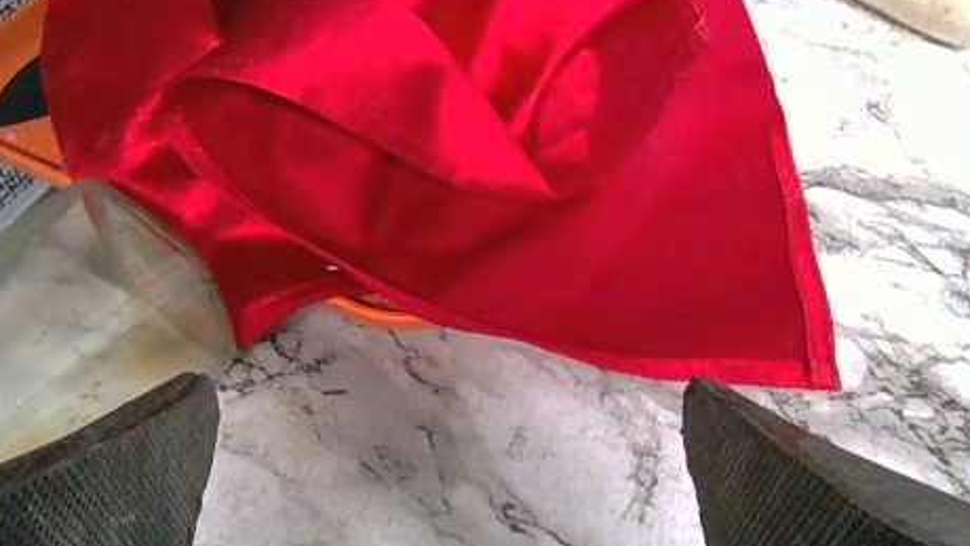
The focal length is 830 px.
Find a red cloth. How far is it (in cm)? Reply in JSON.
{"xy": [410, 47], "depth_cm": 23.0}
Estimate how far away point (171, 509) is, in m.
0.129
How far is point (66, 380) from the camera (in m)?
0.239
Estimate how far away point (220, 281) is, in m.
0.239
